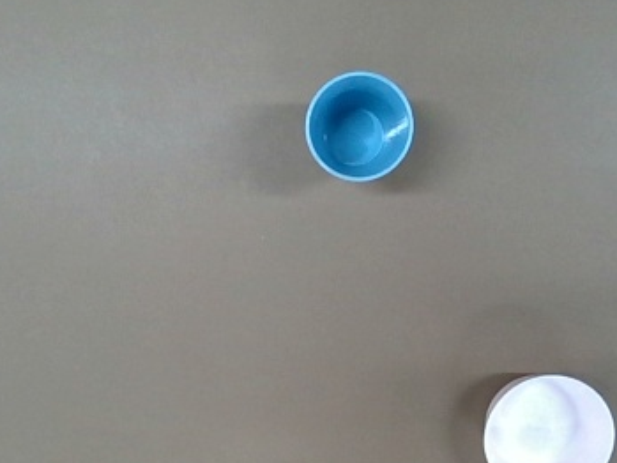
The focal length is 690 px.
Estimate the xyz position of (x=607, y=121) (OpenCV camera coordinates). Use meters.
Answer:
(0.271, -0.099, 0.632)

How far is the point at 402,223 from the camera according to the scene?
0.642 meters

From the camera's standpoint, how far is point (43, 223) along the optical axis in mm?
650

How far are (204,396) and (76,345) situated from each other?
133 mm

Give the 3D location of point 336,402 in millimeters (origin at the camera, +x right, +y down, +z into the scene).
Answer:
(27, 165, 652)

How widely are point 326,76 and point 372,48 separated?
0.158 feet

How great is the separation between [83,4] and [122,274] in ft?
0.814

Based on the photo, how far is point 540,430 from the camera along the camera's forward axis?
0.645 meters

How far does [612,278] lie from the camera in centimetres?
64.0

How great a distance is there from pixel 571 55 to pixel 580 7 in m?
0.041

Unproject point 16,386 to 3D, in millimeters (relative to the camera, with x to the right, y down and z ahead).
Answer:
(-287, 152, 659)

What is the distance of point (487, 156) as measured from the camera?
63.7 cm

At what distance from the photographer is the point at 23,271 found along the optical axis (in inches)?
25.71

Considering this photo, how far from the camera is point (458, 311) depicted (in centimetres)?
64.5

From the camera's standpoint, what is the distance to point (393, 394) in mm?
651

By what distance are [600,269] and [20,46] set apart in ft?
1.885

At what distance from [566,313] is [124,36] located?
1.585 feet

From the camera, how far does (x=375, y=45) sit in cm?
63.4
